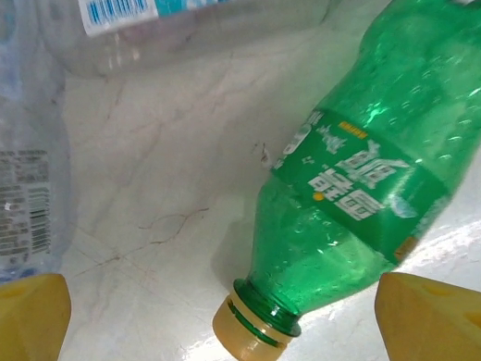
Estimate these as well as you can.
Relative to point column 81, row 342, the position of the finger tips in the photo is higher.
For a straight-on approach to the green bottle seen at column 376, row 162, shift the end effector 2 in to the right and 1 in up.
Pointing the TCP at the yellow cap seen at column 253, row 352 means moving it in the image down.
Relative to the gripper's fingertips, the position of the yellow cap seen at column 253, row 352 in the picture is lower.
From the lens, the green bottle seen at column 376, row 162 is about 5 in away.
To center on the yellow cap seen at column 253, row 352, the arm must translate right.
